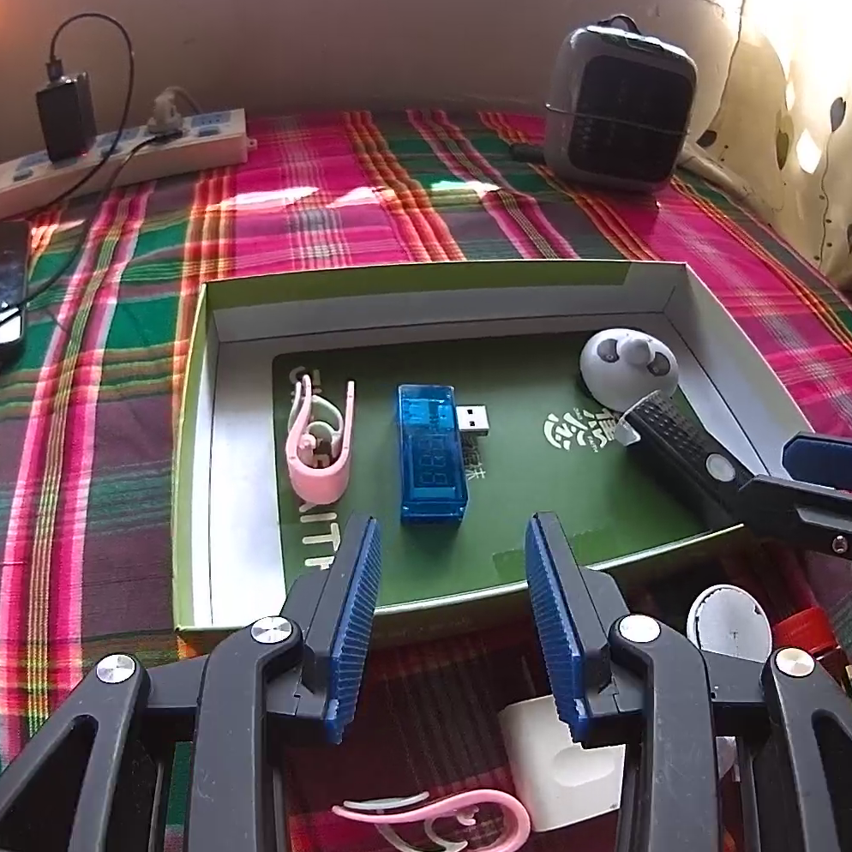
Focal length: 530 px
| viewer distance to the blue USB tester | 183 millimeters. |
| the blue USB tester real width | 22 millimeters. |
